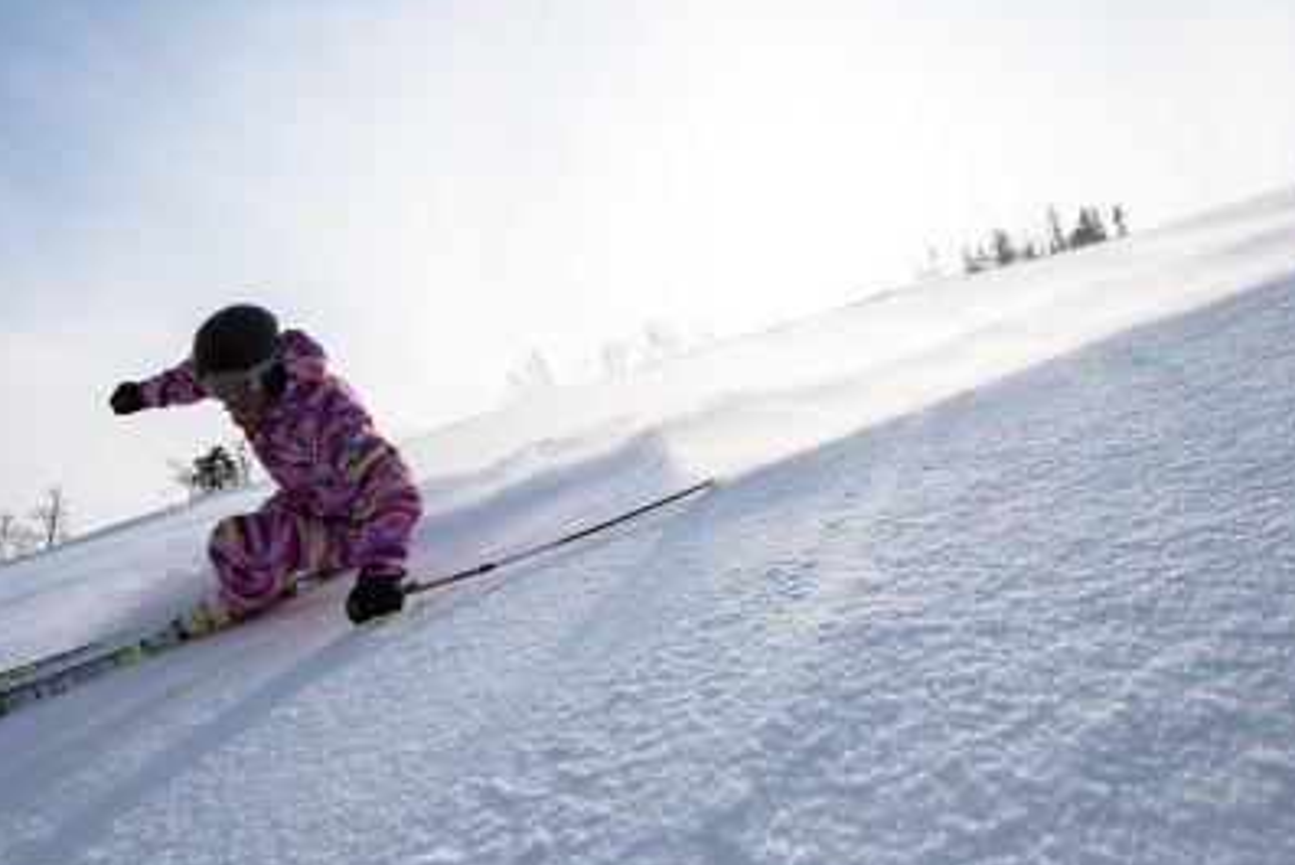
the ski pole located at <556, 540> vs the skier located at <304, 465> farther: The skier.
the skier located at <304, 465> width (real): 0.55 m.
